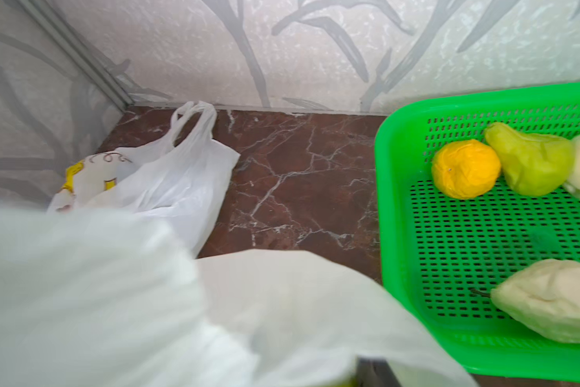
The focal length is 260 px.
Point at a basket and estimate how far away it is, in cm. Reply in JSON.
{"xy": [456, 246], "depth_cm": 32.4}
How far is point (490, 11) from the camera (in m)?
0.328
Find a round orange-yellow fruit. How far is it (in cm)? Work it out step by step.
Location: (467, 162)
Endpoints: (462, 141), (469, 198)
Size in pixels = sqrt((469 - 462)^2 + (198 - 141)^2) = 57 px
Actual size ≈ 6.4 cm
Depth = focal length * actual size / size in pixels = 260 * 6.4 / 57 = 29.2 cm
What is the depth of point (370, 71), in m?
0.432
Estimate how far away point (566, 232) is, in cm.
30.7
